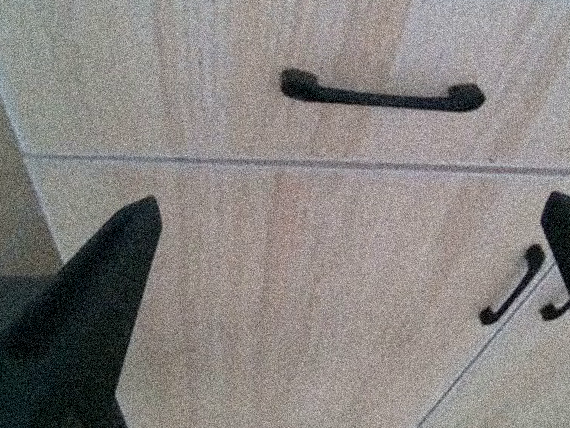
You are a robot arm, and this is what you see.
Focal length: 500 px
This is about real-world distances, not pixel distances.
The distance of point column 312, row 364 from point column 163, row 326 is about twenty-one centimetres.
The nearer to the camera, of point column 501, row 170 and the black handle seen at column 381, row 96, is the black handle seen at column 381, row 96.
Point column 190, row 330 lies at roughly fifty-five centimetres from the camera.
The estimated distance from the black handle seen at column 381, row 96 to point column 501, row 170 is sixteen centimetres.
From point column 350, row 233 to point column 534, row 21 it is twenty-three centimetres.
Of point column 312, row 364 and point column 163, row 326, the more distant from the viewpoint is point column 312, row 364.
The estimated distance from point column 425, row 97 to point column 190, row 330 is thirty-six centimetres.
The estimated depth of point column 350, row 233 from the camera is forty-six centimetres.
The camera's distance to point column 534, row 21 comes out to thirty centimetres.
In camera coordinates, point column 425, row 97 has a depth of thirty-two centimetres.
